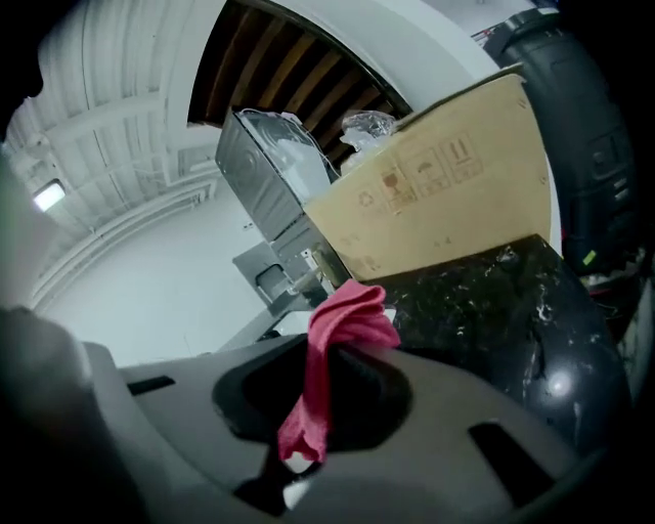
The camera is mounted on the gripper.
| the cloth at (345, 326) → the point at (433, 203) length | 25.9cm. |
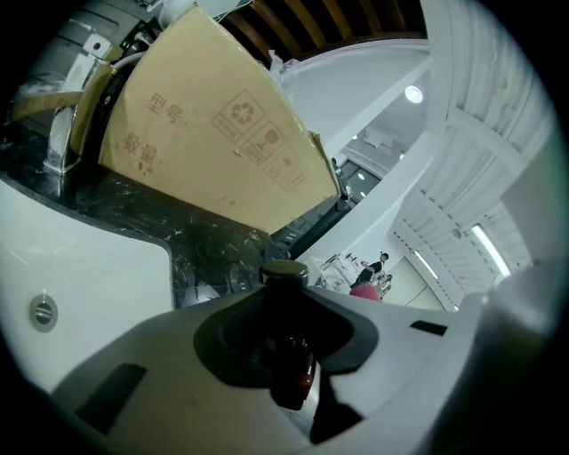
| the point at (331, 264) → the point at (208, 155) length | 93.0cm. |
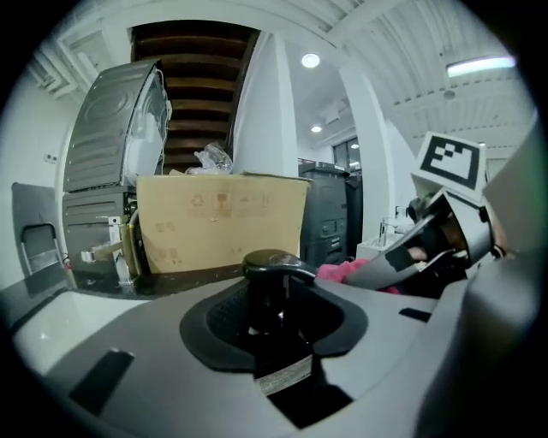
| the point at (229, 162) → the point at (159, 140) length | 69.3cm. |
